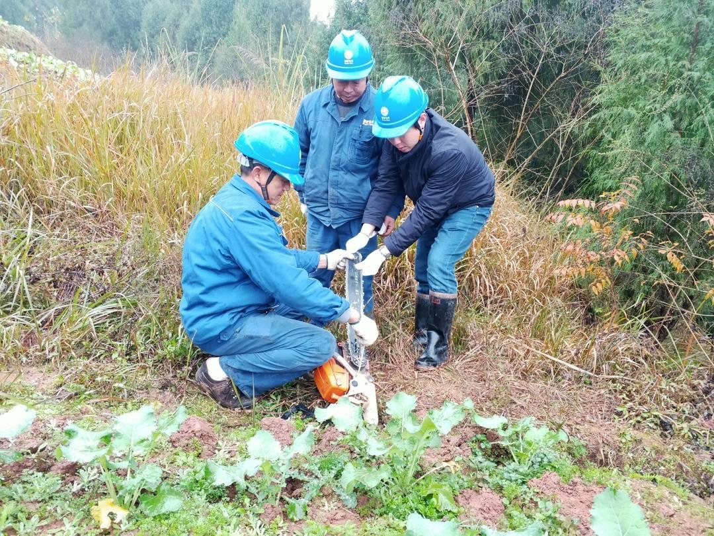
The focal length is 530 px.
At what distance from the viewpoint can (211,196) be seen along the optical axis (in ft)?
14.2

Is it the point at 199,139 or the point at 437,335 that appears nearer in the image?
the point at 437,335

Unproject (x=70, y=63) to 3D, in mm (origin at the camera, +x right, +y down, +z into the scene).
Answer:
(-2808, -1999, 5223)

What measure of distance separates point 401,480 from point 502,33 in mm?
6681

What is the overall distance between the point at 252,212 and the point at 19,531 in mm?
1610

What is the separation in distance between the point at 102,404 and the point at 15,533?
3.52 ft

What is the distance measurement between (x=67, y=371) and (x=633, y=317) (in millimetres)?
4120

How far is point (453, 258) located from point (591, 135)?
4.07m

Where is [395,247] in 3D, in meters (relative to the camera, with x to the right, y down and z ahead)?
(0.24, -0.13, 3.31)

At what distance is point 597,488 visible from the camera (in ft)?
8.15

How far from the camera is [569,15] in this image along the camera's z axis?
7.09 m

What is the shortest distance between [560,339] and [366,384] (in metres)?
1.69

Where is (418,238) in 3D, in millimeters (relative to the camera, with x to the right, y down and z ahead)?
(404, -194, 3521)

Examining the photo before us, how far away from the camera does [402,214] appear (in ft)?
14.9

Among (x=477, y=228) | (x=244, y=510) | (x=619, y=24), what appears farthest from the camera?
(x=619, y=24)

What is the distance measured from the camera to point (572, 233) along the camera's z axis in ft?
16.7

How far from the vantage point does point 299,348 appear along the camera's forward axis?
118 inches

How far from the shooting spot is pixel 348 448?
8.49 ft

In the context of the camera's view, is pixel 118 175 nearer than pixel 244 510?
No

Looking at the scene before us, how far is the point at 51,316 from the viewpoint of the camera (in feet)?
10.9

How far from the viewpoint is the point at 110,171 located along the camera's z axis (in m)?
4.18

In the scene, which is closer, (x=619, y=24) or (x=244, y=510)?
(x=244, y=510)

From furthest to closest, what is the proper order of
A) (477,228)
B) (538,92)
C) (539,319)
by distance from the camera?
(538,92) > (539,319) > (477,228)
